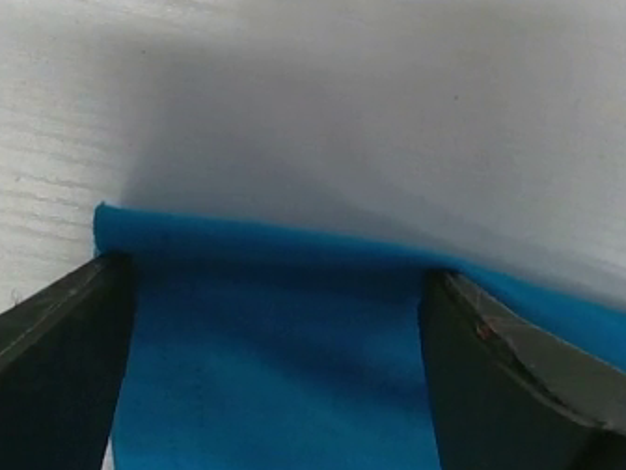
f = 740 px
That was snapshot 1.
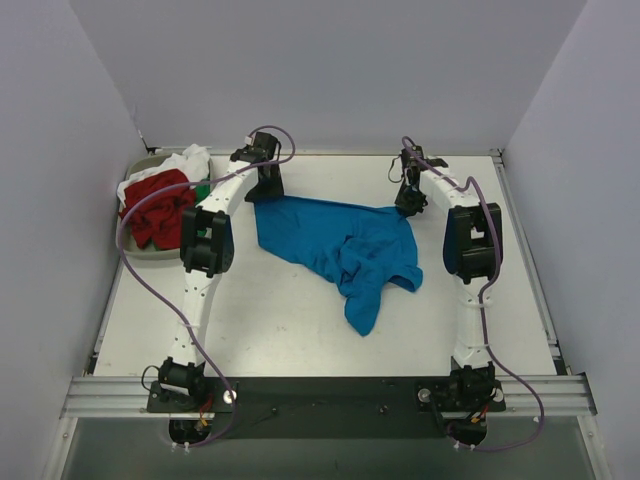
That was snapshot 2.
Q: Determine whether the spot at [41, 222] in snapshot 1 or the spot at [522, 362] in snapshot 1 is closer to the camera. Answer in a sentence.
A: Between the spot at [522, 362] in snapshot 1 and the spot at [41, 222] in snapshot 1, the nearer to the camera turns out to be the spot at [522, 362] in snapshot 1.
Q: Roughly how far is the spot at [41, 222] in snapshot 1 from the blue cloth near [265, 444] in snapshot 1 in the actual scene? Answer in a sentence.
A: A straight line from the spot at [41, 222] in snapshot 1 to the blue cloth near [265, 444] in snapshot 1 would be 0.072 m long.
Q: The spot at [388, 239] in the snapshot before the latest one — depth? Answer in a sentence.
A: The image puts the spot at [388, 239] in the snapshot before the latest one at a depth of 0.151 m.
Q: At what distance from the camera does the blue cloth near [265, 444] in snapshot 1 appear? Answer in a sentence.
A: Relative to the camera, the blue cloth near [265, 444] in snapshot 1 sits at a depth of 0.173 m.
